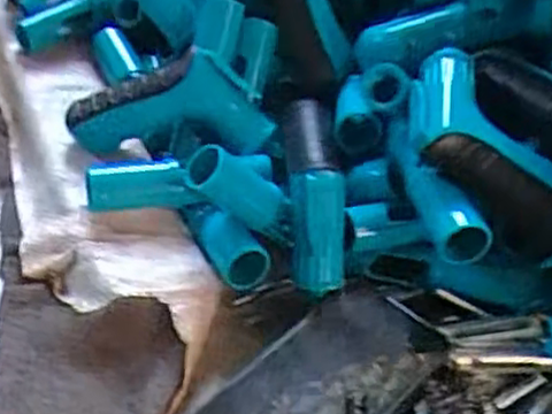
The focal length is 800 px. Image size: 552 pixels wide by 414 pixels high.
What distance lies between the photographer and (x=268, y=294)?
21.17 inches

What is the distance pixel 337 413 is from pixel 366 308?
0.253ft

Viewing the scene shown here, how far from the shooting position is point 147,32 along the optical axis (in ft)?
2.058

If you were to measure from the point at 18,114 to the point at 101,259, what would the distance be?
19.5 centimetres

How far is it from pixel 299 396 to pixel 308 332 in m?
0.045

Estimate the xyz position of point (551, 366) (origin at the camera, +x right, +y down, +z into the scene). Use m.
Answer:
(0.158, 0.093, 0.489)

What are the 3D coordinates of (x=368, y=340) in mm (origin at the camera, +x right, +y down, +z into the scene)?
(53, 79, 480)

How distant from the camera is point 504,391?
47.7cm

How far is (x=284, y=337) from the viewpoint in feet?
1.578

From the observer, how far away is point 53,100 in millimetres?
576

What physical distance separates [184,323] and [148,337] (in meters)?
0.023

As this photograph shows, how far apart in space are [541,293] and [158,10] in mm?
334

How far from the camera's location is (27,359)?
17.76 inches

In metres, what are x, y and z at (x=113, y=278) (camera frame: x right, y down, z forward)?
(-0.098, 0.043, 0.470)

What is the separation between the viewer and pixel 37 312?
18.69 inches

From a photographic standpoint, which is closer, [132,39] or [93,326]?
[93,326]

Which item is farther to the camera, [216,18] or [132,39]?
[132,39]

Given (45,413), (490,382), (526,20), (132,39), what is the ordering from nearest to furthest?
(45,413)
(490,382)
(526,20)
(132,39)

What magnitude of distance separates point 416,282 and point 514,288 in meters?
0.058

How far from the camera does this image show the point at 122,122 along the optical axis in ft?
1.744

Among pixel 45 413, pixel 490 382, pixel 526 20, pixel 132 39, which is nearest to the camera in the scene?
pixel 45 413

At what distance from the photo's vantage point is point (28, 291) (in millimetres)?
487

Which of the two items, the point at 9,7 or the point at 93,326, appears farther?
the point at 9,7
